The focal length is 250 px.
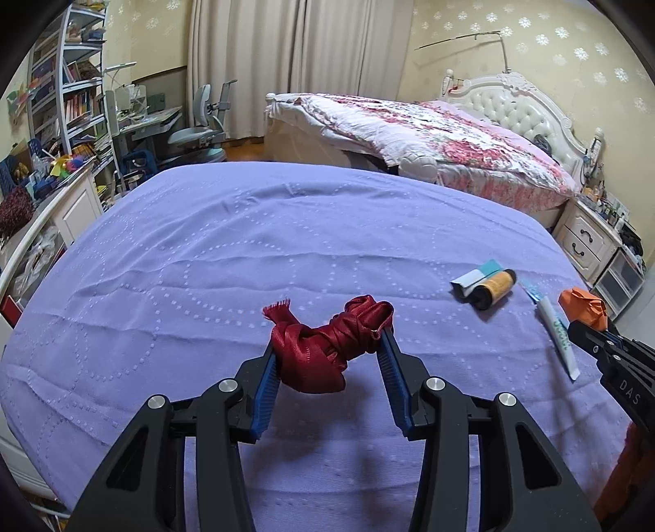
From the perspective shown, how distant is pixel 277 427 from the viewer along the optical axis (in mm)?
120

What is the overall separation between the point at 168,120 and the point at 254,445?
222.6cm

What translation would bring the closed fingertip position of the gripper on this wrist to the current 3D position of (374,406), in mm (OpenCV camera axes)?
(26, 44, 4)

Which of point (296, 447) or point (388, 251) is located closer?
point (296, 447)

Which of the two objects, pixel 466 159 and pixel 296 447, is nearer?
pixel 296 447

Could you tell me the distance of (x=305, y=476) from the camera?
0.333 ft

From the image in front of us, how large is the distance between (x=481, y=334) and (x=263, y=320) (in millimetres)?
171

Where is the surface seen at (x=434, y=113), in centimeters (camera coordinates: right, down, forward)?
(84.0, -130.7, 160.6)

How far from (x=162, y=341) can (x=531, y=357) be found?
0.974ft

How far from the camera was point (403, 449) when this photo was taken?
11.5cm

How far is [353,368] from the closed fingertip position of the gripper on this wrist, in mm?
35

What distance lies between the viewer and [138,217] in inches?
9.93

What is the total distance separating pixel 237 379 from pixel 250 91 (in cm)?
279.7

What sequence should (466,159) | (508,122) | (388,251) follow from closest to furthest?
(388,251), (466,159), (508,122)

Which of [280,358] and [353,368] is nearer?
[280,358]

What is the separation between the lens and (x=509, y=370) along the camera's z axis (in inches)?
5.96

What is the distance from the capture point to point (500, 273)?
0.673 ft

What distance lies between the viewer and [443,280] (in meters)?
0.218

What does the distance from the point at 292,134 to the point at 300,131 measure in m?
0.239

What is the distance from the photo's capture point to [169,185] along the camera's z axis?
31.9 centimetres

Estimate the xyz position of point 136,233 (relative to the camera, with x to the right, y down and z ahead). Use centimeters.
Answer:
(-23.0, -4.9, 22.9)

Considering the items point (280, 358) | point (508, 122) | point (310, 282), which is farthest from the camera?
point (508, 122)

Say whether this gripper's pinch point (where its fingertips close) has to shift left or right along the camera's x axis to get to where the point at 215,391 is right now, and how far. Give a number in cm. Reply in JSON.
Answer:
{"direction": "left", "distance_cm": 3.7}

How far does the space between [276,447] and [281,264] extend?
0.144 metres

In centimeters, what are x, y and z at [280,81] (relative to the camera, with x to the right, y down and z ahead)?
(-52.0, -198.5, 197.1)

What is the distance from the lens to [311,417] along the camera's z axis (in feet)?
0.415

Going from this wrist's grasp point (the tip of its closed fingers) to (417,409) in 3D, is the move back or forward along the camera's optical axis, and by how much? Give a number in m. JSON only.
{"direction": "back", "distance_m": 0.064}
